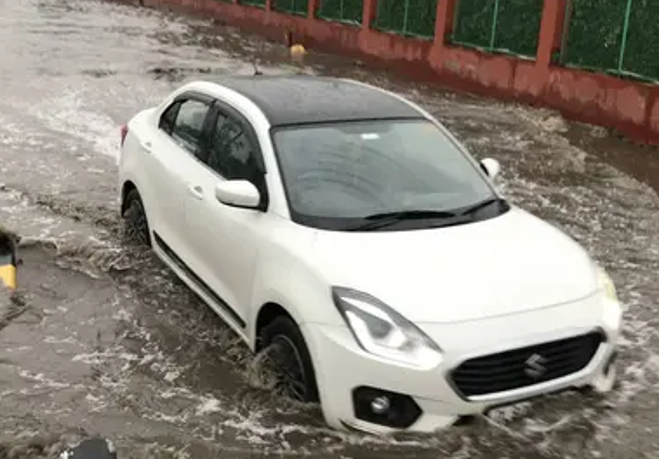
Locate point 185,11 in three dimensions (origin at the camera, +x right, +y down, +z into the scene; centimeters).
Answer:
(-636, -962, 3843)

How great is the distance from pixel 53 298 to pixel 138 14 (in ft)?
104

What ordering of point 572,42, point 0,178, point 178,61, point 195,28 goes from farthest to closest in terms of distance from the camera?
point 195,28 > point 178,61 > point 572,42 > point 0,178

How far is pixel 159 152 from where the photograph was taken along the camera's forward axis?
634 cm

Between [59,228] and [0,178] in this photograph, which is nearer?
[59,228]

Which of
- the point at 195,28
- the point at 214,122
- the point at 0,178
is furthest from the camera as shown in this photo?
the point at 195,28

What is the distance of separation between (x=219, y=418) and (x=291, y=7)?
79.2 ft

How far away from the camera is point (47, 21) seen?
30.3m

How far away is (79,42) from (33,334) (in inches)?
789

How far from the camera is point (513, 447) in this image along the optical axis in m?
4.25

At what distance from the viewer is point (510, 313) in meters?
4.05

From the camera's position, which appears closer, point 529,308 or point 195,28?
point 529,308

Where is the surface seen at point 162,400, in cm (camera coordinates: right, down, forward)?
(-91, 93, 479)

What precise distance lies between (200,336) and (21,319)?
1.23 m

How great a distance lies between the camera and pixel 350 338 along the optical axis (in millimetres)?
3992

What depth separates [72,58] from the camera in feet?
67.3

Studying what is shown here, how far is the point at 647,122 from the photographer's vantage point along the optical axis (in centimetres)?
1240

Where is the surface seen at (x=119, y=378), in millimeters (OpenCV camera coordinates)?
(-1206, 851, 5026)

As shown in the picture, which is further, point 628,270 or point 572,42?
point 572,42

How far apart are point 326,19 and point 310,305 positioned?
21490 millimetres

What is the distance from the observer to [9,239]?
7.32 m

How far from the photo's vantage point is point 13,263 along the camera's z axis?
6.83 metres

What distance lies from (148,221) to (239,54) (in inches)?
670
